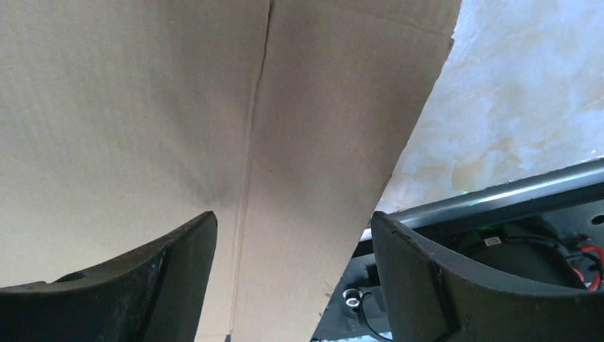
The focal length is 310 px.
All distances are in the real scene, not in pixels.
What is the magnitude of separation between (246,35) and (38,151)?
122mm

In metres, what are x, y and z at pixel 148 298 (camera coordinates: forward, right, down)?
(0.080, -0.040, 0.033)

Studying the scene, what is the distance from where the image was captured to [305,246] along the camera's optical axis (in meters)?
0.185

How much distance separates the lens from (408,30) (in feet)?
0.384

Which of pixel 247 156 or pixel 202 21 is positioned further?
pixel 247 156

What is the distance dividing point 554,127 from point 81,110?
0.216 metres

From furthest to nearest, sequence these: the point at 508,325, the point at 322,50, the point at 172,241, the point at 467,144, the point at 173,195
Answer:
the point at 173,195, the point at 467,144, the point at 322,50, the point at 172,241, the point at 508,325

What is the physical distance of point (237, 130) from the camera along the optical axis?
145mm

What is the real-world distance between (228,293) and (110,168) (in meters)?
0.115

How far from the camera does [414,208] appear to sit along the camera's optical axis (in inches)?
6.78

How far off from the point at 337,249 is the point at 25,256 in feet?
0.641

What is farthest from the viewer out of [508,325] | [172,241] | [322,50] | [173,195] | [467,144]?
[173,195]

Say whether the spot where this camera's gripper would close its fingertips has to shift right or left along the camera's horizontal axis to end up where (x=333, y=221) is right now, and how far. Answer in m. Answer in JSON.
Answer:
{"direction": "right", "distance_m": 0.022}

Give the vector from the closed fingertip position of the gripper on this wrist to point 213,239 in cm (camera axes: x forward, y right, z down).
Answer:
(-1.2, -3.6, 0.9)

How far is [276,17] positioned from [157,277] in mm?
99

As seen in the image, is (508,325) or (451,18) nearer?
(508,325)

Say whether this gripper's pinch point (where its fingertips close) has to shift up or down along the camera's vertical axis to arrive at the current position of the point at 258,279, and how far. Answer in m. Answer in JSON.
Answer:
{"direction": "down", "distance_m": 0.051}

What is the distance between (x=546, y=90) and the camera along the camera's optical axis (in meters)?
0.128

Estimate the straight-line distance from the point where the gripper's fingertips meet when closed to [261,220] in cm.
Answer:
3.3

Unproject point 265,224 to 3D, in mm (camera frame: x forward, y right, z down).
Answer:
(177, -21, 30)

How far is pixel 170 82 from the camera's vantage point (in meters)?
0.133

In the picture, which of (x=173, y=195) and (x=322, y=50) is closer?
(x=322, y=50)

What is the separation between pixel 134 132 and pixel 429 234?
163mm

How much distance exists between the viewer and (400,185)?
0.537 ft

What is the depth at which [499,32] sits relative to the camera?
116 millimetres

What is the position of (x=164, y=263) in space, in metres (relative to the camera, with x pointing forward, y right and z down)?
(0.089, -0.040, 0.026)

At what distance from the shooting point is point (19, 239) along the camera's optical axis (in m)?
0.184
